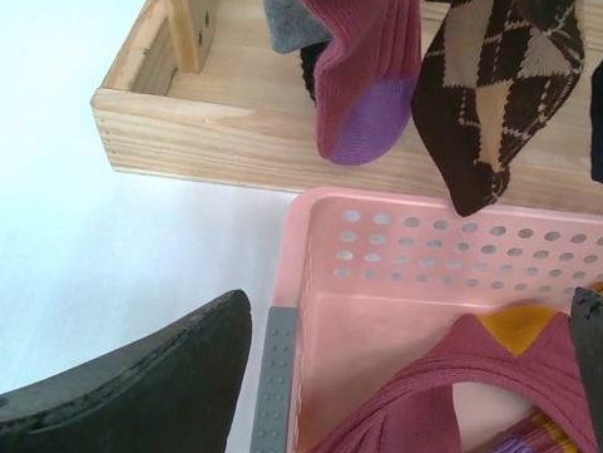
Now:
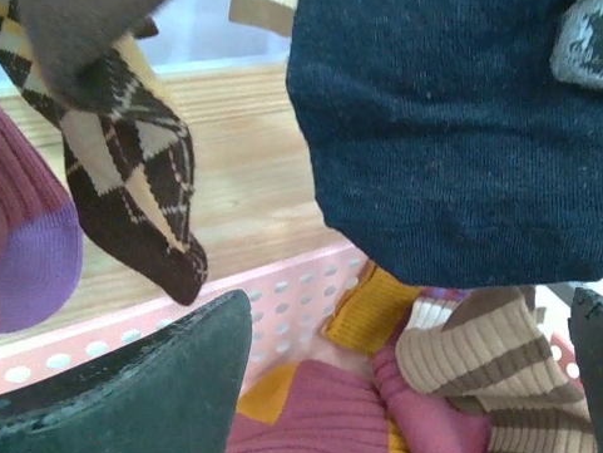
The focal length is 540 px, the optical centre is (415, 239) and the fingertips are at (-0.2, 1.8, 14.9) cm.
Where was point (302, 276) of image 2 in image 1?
[600, 236]
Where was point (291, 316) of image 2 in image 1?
[569, 267]
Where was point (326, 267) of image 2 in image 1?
out of view
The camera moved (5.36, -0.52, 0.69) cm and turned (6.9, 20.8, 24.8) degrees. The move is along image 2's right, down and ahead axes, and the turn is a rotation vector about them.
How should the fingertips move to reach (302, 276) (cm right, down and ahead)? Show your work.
Match in image 1: (600, 236)
Lens distortion: small
With the camera's turn undone = (600, 236) rotated by (-6.9, -20.8, -24.8) degrees = (399, 266)
Parallax in x = 399 - 302 = 97 px
Pixels from centre = 399 - 415 = -16 px
Depth = (focal length · move right - pixels from centre · move ahead) / parallax = (540 · 5.36 - (-16) · 0.69) / 97 = (2894.4 - (-11.04)) / 97 = 2905.44 / 97 = 30.0 cm
Right of the camera = (x - centre x) · depth / focal length = (302 - 415) · 30.0 / 540 = -6.3 cm
Down from the camera = (y - centre y) · depth / focal length = (276 - 239) · 30.0 / 540 = 2.1 cm
Offset = (right, down, depth) - fingertips = (-6.3, 2.1, 30.0) - (-0.2, 1.8, 14.9) = (-6.1, 0.3, 15.1) cm
If I closed now, would that point be between the fingertips? no
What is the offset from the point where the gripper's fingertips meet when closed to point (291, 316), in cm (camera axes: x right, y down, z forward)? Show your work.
Match in image 1: (569, 267)
Lens distortion: small
With the camera's turn undone = (569, 267) rotated by (-6.9, -20.8, -24.8) degrees = (386, 305)
Parallax in x = 386 - 291 = 95 px
Pixels from centre = 386 - 415 = -29 px
Depth = (focal length · move right - pixels from centre · move ahead) / parallax = (540 · 5.36 - (-29) · 0.69) / 95 = (2894.4 - (-20.01)) / 95 = 2914.41 / 95 = 30.7 cm
Right of the camera = (x - centre x) · depth / focal length = (291 - 415) · 30.7 / 540 = -7.0 cm
Down from the camera = (y - centre y) · depth / focal length = (316 - 239) · 30.7 / 540 = 4.4 cm
Offset = (right, down, depth) - fingertips = (-7.0, 4.4, 30.7) - (-0.2, 1.8, 14.9) = (-6.8, 2.6, 15.8) cm
If I closed now, would that point be between the fingertips? no
